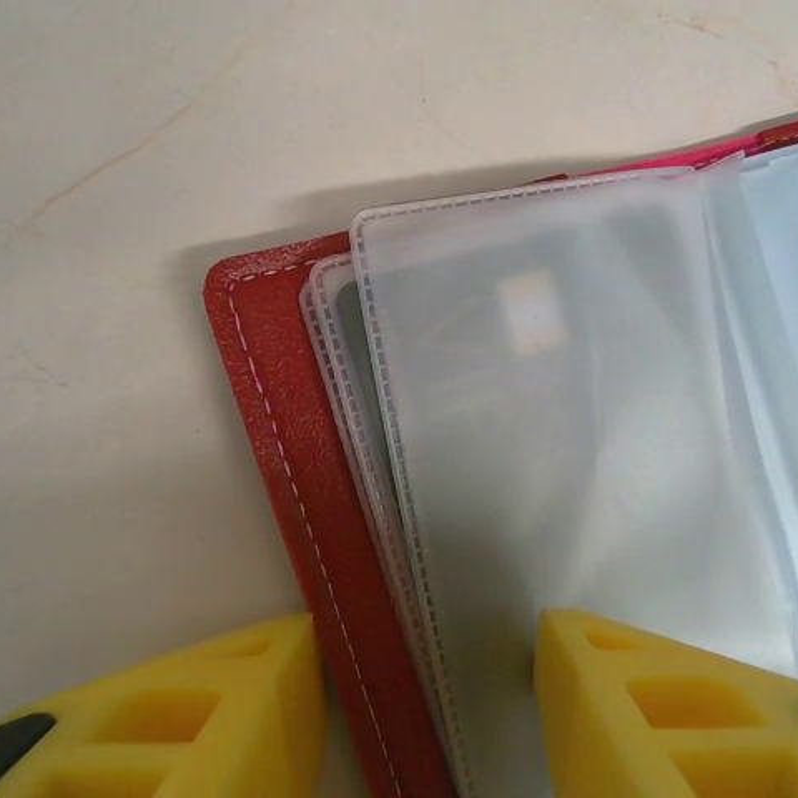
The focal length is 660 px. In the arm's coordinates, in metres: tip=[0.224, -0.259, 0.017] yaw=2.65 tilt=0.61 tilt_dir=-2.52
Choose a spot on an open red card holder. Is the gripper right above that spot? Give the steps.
Open red card holder: pixel (276, 433)
Going straight down, the gripper lands at: (429, 641)
Offset right in the picture ~ -0.021 m
Offset up in the picture ~ 0.029 m
Picture right, in the arm's axes = (cos(yaw), sin(yaw)) = (cos(2.65), sin(2.65)) = (-0.882, 0.472)
Picture up, in the arm's axes = (-sin(yaw), cos(yaw)) = (-0.472, -0.882)
Move = offset right * picture right + offset up * picture up = -0.021 * (-0.882, 0.472) + 0.029 * (-0.472, -0.882) = (0.005, -0.035) m
New position = tip + move = (0.224, -0.259) + (0.005, -0.035) = (0.229, -0.294) m
Distance to move = sqrt(0.005**2 + (-0.035)**2) = 0.035 m
Lined up (within 0.02 m)? 0.035 >= 0.02, so no
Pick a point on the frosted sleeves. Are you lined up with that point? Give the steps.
Frosted sleeves: pixel (584, 499)
Going straight down, the gripper lands at: (429, 641)
Offset right in the picture ~ 0.024 m
Offset up in the picture ~ 0.020 m
Picture right, in the arm's axes = (cos(yaw), sin(yaw)) = (cos(2.65), sin(2.65)) = (-0.882, 0.472)
Picture up, in the arm's axes = (-sin(yaw), cos(yaw)) = (-0.472, -0.882)
Move = offset right * picture right + offset up * picture up = 0.024 * (-0.882, 0.472) + 0.020 * (-0.472, -0.882) = (-0.031, -0.006) m
New position = tip + move = (0.224, -0.259) + (-0.031, -0.006) = (0.193, -0.265) m
Distance to move = sqrt((-0.031)**2 + (-0.006)**2) = 0.032 m
Lined up (within 0.02 m)? 0.032 >= 0.02, so no
